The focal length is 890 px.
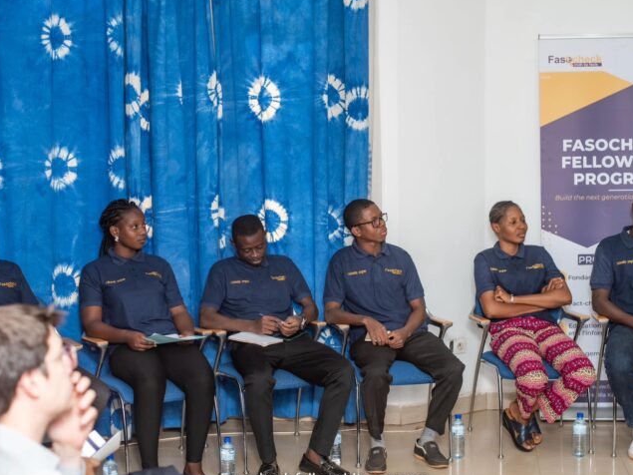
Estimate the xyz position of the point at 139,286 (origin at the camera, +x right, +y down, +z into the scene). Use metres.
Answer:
(-0.93, 0.26, 4.69)

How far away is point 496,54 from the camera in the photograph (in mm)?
5558

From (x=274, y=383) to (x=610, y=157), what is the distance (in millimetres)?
2556

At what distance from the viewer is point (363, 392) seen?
4.58 m

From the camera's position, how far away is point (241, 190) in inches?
205

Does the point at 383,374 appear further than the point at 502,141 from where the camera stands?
No

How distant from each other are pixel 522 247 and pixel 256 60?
188cm

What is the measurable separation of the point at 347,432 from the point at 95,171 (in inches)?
82.0

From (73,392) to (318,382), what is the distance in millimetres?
2805

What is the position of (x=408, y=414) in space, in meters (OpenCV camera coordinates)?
(0.54, 1.05, 5.29)

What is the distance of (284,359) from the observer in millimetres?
4646

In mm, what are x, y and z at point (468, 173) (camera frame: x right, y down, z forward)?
(929, -394, 5466)

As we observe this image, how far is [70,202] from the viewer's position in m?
4.86

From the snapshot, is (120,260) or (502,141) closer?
(120,260)

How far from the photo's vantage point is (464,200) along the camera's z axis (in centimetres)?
544

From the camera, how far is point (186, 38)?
504cm

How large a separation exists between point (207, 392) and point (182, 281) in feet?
2.96

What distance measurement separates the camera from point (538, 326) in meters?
4.96

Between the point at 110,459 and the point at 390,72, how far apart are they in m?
2.62

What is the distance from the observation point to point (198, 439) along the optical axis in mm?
4319
